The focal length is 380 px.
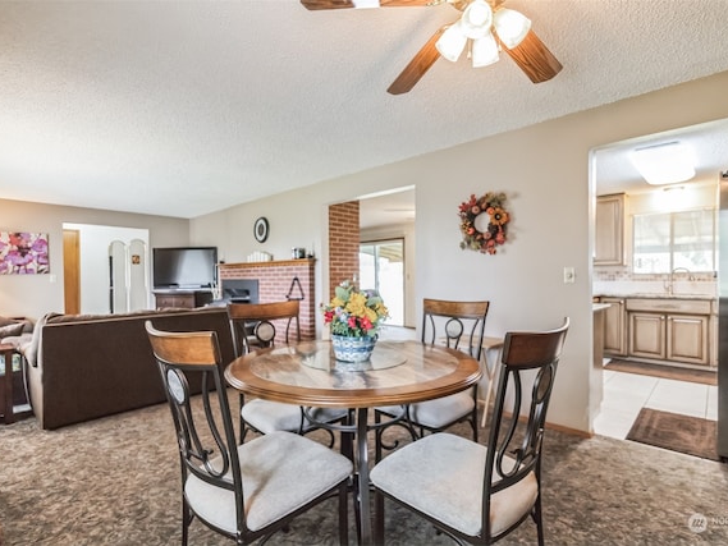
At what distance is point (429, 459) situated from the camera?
4.62ft

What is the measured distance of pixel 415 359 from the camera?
6.01ft

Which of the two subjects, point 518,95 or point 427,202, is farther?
point 427,202

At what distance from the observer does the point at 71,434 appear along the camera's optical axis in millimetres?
2834

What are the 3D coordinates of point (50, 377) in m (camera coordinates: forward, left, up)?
(2.87, 2.33, -0.78)

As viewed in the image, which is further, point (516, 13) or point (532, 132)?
point (532, 132)

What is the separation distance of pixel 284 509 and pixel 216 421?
1.92m

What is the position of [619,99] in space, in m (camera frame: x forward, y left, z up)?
(2.48, -1.71, 1.16)

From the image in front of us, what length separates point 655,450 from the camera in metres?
2.43

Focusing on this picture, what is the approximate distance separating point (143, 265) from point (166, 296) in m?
1.16

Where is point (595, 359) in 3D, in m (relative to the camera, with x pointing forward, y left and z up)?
(2.90, -1.82, -0.68)

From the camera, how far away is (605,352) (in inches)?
196

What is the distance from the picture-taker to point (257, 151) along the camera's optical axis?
3561 millimetres

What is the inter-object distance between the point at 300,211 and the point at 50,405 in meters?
3.24

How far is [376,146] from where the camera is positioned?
3.41 meters

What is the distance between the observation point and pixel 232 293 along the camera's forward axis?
615cm

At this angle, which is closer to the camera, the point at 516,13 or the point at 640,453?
the point at 516,13

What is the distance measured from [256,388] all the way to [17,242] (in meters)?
6.50

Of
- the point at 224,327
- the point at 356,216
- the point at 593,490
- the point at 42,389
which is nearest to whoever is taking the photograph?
the point at 593,490

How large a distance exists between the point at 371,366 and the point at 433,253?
6.85 ft

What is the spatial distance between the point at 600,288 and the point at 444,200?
342cm

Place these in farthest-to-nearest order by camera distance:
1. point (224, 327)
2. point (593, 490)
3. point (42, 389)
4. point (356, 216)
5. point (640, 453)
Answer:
point (356, 216)
point (224, 327)
point (42, 389)
point (640, 453)
point (593, 490)

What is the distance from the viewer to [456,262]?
3.41 metres
